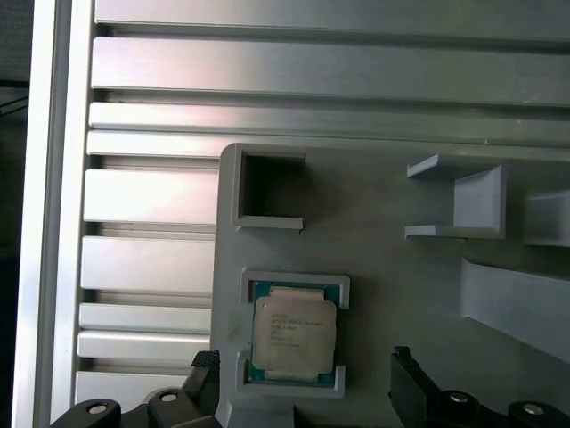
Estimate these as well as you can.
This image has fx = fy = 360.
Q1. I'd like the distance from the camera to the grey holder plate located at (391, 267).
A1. 200mm.

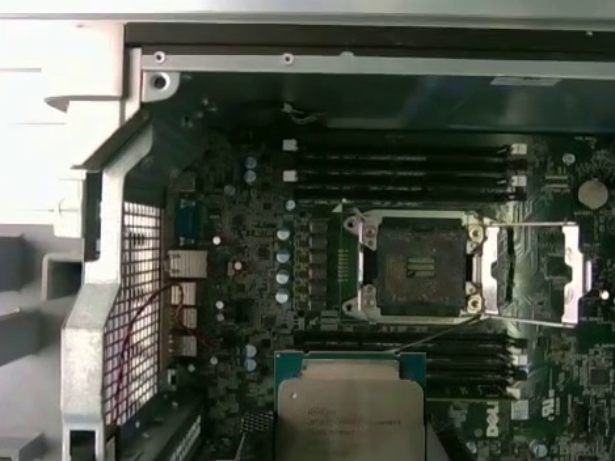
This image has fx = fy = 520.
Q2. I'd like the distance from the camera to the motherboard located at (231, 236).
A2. 350mm.

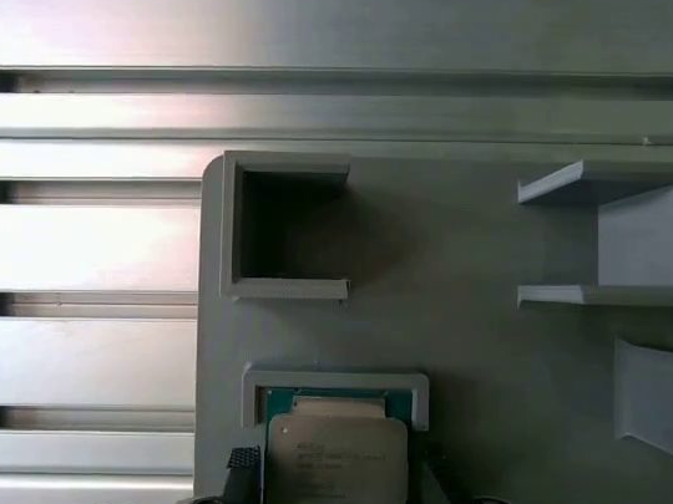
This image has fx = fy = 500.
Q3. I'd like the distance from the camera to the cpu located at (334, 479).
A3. 148mm.

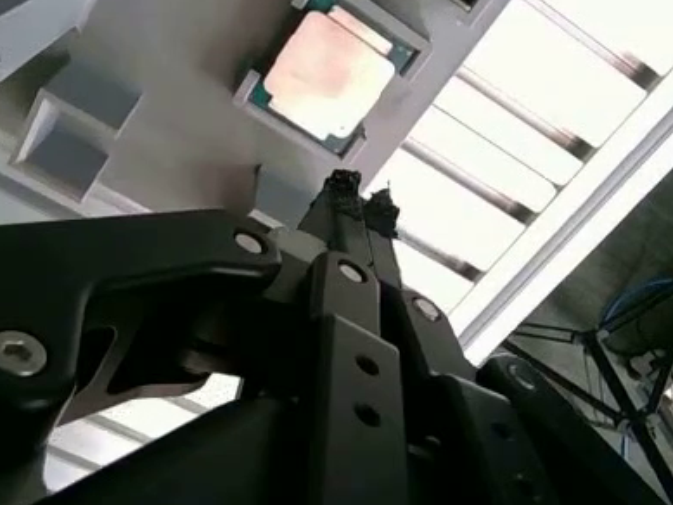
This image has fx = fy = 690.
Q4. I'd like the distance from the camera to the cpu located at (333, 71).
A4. 278mm.

